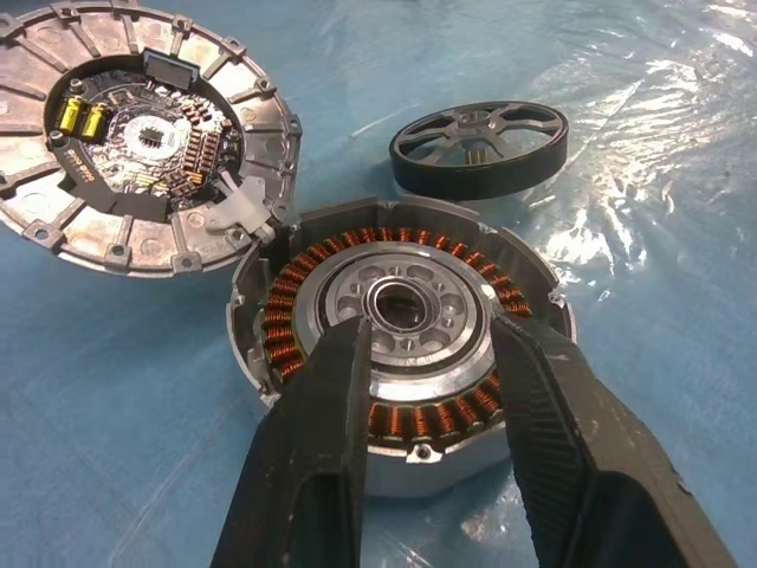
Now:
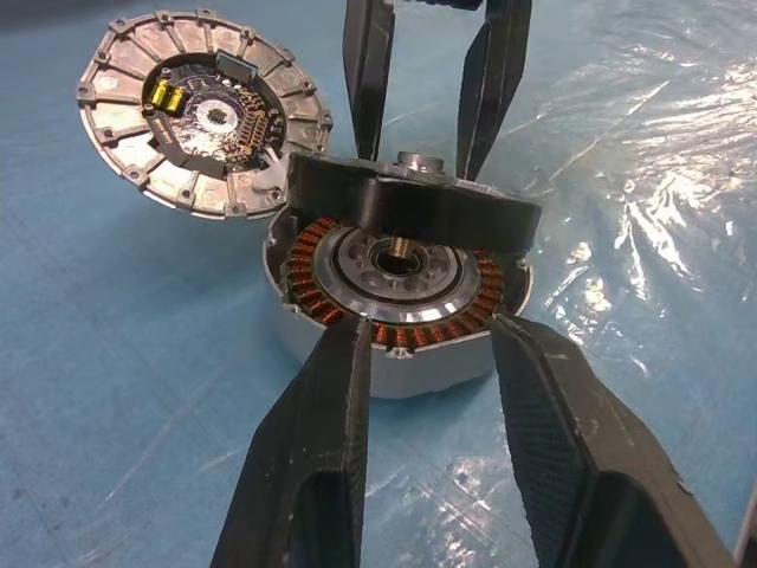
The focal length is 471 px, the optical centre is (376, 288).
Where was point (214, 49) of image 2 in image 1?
[139, 48]
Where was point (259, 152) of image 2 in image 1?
[211, 178]
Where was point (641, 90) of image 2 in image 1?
[618, 89]
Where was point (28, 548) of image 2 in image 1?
out of view
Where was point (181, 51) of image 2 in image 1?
[94, 55]
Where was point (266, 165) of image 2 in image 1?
[222, 195]
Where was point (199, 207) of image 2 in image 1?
[138, 265]
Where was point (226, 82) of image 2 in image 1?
[160, 90]
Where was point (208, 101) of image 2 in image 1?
[139, 118]
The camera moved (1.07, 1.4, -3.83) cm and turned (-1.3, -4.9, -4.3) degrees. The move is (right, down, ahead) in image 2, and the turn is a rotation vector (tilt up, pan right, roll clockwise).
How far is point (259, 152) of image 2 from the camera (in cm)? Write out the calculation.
In image 1: (211, 178)
Lens distortion: small
Without the rotation = (211, 178) rotated by (1.3, 4.9, 4.3) degrees = (263, 159)
Disparity in y = 159 - 152 = 7 px, too small to triangulate
Depth by eye ≈ 18.4 cm
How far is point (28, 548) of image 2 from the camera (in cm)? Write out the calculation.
In image 1: out of view, so can't triangulate
Depth by eye ≈ 13.2 cm
